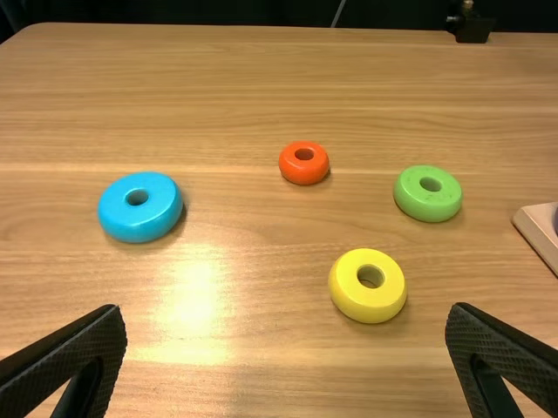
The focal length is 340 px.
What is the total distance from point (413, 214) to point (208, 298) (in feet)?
0.541

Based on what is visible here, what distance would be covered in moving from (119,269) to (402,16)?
0.564m

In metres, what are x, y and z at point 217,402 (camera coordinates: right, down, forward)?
(-0.034, 0.103, 0.178)

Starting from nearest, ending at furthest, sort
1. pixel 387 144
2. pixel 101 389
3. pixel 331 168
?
pixel 101 389 < pixel 331 168 < pixel 387 144

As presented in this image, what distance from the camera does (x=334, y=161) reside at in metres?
0.316

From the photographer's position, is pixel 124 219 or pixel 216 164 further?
pixel 216 164

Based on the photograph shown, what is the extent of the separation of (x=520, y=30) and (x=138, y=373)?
2.389 feet

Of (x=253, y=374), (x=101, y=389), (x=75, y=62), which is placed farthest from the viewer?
(x=75, y=62)

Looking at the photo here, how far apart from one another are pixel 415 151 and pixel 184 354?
0.877 feet

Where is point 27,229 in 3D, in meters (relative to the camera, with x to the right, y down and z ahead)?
(-0.192, 0.017, 0.254)

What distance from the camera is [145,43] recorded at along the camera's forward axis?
0.491 meters

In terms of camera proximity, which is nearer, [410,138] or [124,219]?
[124,219]

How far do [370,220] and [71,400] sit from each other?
9.14 inches

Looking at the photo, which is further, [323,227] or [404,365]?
[323,227]

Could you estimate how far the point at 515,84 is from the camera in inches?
16.92

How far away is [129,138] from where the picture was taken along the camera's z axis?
33.4 cm

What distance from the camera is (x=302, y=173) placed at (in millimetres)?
282

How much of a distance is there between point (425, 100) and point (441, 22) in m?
0.253

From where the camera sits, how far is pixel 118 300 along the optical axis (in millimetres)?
217

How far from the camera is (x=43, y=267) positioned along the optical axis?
23.2 cm

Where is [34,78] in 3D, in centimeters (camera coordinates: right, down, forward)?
(-30.3, -15.7, 41.3)

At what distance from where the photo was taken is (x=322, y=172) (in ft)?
0.942

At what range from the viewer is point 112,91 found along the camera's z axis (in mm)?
397
